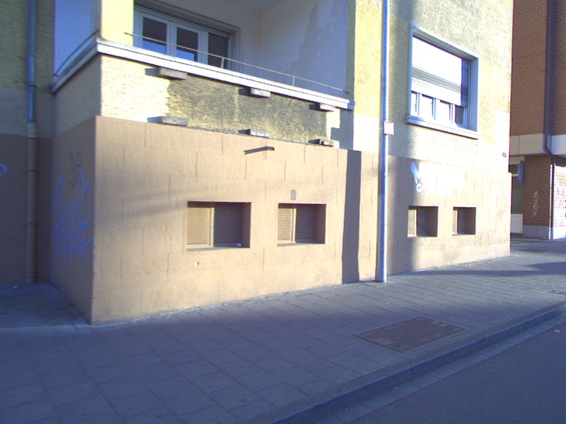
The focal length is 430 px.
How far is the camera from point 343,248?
7007 millimetres

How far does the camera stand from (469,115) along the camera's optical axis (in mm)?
9812

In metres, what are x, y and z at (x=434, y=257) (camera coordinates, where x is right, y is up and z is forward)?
(3.11, -0.91, 8.69)

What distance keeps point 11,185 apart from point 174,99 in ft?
9.78

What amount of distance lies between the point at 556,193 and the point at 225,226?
15786 mm

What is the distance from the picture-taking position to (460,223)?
968 cm

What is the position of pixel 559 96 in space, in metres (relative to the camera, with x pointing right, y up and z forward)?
(10.83, 4.37, 16.33)

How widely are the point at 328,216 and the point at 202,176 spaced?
2300 millimetres

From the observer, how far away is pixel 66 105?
607 cm

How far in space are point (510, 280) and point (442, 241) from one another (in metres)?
1.63

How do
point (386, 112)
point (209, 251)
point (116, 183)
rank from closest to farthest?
point (116, 183) → point (209, 251) → point (386, 112)

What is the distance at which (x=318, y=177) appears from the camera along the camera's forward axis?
663 centimetres

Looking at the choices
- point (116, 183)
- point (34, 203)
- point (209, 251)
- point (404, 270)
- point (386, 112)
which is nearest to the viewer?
point (116, 183)

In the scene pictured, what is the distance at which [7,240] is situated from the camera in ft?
20.6

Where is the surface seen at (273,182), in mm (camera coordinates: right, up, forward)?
(-129, 404, 6075)

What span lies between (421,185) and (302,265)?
329cm

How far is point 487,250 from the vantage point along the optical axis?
10.0 metres

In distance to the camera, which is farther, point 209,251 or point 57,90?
point 57,90

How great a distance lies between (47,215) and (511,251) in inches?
411

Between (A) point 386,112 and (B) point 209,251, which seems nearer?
(B) point 209,251

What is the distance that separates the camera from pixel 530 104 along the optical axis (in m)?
16.4

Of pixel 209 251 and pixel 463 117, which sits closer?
pixel 209 251

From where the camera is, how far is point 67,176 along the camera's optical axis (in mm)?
5747
